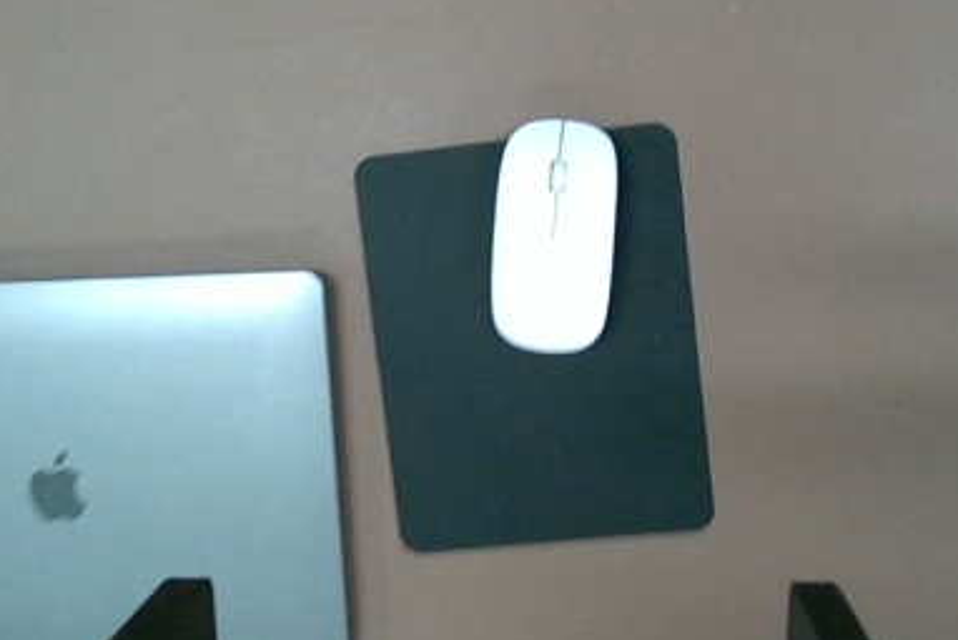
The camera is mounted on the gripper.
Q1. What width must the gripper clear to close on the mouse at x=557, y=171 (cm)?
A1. Close to 5.7 centimetres.

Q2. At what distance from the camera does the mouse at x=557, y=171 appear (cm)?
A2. That's 46.4 centimetres.

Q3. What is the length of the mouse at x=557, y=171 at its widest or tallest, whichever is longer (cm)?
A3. Around 11.6 centimetres long.

